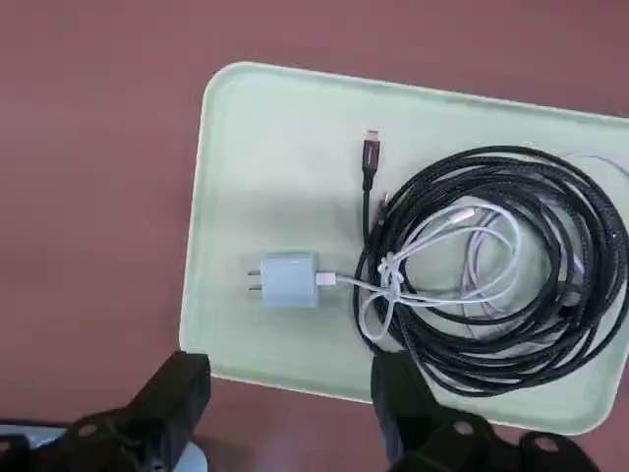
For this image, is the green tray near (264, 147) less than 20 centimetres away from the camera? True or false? false
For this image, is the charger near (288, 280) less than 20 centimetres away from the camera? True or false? false
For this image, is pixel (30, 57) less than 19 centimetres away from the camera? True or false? false
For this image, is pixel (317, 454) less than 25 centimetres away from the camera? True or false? false
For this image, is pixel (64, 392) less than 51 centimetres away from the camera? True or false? true
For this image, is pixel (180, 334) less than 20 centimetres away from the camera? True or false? false
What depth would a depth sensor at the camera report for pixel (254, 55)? ~30.4 centimetres
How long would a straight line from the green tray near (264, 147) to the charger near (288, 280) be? ~11.1 centimetres
